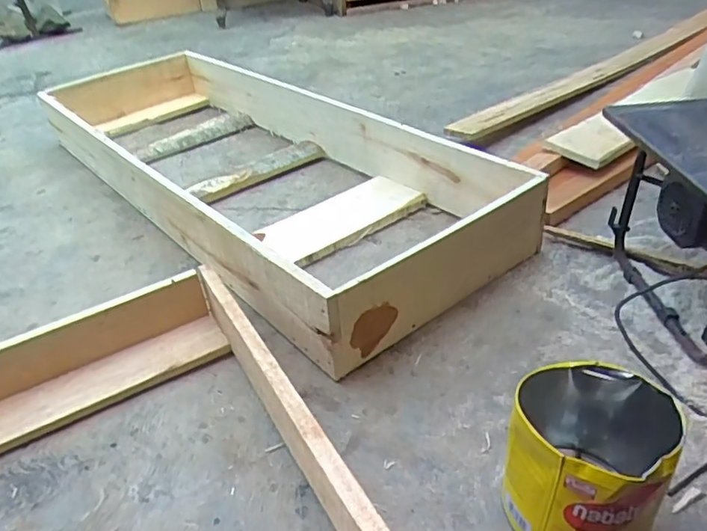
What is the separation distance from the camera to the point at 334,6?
2.630m

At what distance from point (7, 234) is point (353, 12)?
1.918m

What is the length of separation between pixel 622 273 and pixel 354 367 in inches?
18.54

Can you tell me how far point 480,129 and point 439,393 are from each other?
769mm

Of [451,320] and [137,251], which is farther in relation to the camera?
[137,251]

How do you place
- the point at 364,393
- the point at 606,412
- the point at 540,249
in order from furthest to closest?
the point at 540,249, the point at 364,393, the point at 606,412

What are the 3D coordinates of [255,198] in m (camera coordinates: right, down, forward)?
(-0.221, -0.150, 1.246)

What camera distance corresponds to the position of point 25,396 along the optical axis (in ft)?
2.574

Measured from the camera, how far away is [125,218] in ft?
3.992

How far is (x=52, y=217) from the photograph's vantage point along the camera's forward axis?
123.0cm

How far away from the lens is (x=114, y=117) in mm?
1638

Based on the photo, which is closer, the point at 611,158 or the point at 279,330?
the point at 279,330

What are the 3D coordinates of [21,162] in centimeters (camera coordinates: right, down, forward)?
(-89.5, -27.7, 149.6)

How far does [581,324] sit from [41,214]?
1.134m

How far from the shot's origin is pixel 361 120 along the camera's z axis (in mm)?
1196

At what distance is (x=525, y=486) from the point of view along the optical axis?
55.8 cm

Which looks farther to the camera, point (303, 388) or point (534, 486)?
point (303, 388)

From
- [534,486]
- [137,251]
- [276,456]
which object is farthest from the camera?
[137,251]

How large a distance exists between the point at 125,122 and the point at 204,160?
1.119 ft

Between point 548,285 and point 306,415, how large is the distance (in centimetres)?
49.7

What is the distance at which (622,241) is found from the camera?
0.921 m

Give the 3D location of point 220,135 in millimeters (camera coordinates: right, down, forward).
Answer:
(-362, -354, 1514)

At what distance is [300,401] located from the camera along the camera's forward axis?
632 mm
